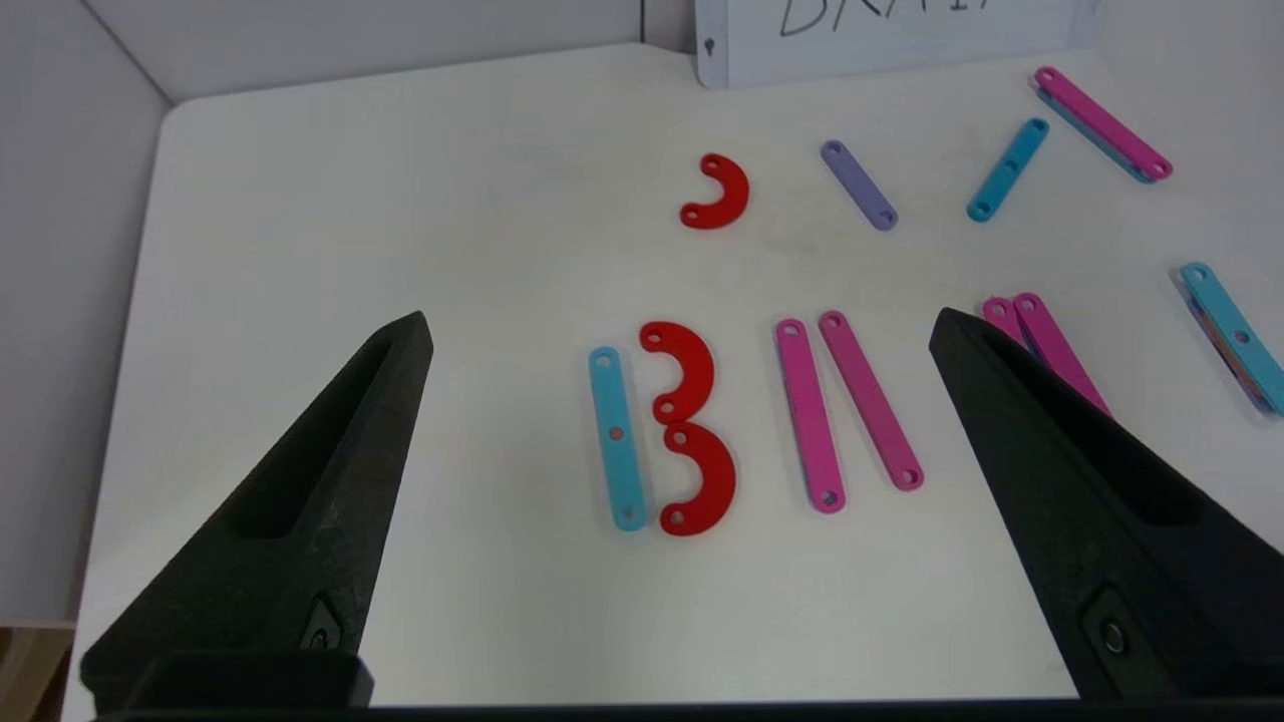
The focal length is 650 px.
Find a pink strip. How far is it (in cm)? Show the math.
Pixel: (836, 329)
Endpoints: (828, 312), (913, 489)
Apparent span = sqrt((913 - 828)^2 + (489 - 312)^2) = 196 px
True span ≈ 12.8 cm
Distance from the camera = focal length * true span / apparent span = 650 * 12.8 / 196 = 42.4 cm
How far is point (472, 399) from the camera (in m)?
0.426
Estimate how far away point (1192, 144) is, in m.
0.508
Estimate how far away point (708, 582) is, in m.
0.377
